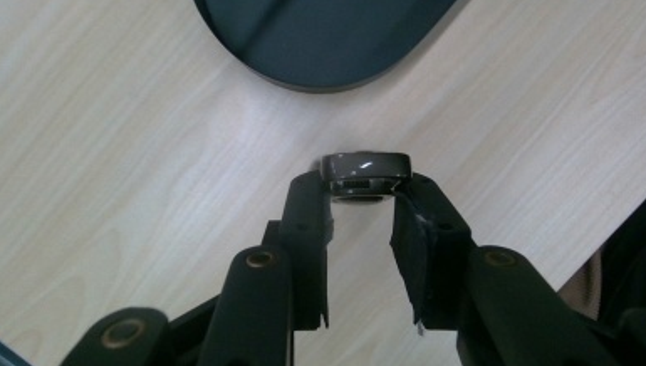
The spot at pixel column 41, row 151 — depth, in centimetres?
about 23.8 centimetres
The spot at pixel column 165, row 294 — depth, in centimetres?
about 24.7 centimetres
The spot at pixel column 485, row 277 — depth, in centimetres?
about 6.5 centimetres
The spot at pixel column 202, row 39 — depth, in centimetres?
about 23.1 centimetres
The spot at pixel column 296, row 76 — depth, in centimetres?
about 23.0 centimetres
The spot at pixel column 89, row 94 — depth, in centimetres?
about 23.5 centimetres
